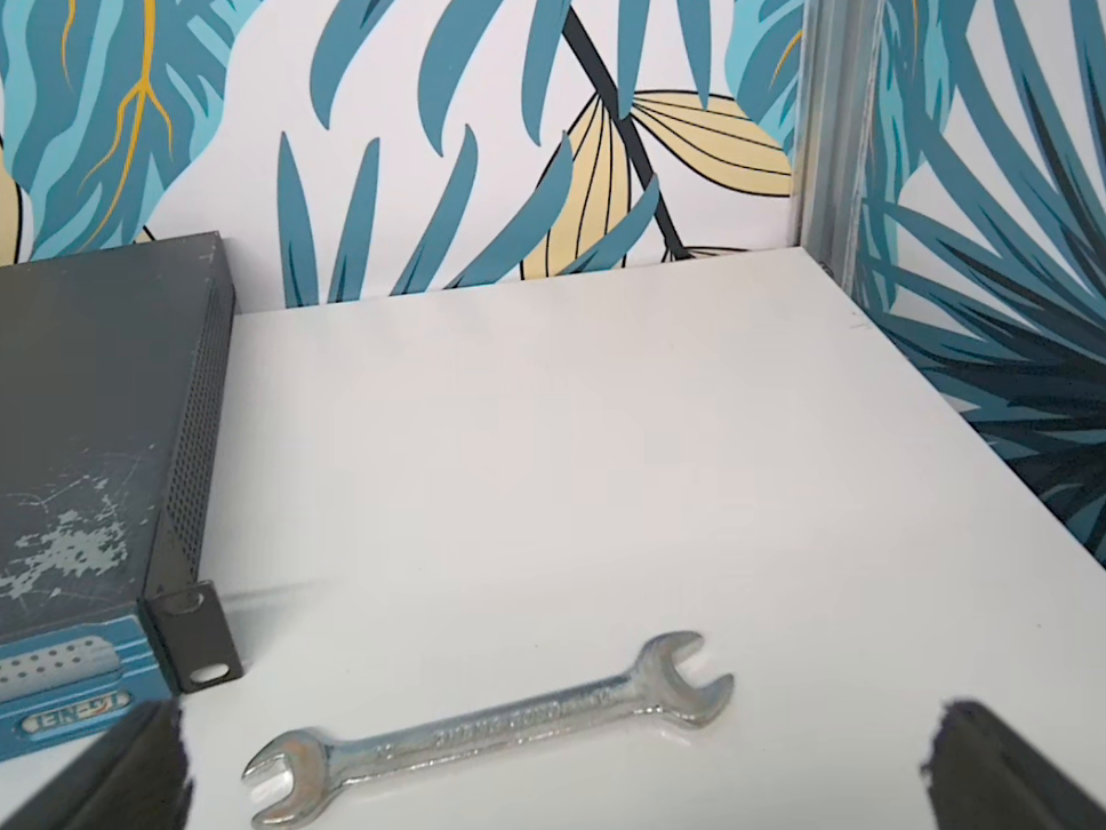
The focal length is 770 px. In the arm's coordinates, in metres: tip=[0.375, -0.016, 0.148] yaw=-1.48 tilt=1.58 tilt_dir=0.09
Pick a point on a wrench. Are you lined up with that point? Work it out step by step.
Wrench: pixel (323, 761)
Where the gripper would land if lowered straight down: below the image
Error right in the image ~ -0.079 m
Error up in the image ~ 0.089 m
Image right, in the arm's axes = (cos(yaw), sin(yaw)) = (cos(-1.48), sin(-1.48)) = (0.091, -0.996)
Image up, in the arm's axes = (-sin(yaw), cos(yaw)) = (0.996, 0.091)
Move = error right * image right + error up * image up = -0.079 * (0.091, -0.996) + 0.089 * (0.996, 0.091) = (0.081, 0.087) m
New position = tip + move = (0.375, -0.016) + (0.081, 0.087) = (0.456, 0.071) m
Length of the move = sqrt(0.081**2 + 0.087**2) = 0.119 m
Lined up (within 0.02 m)? 0.119 >= 0.02, so no
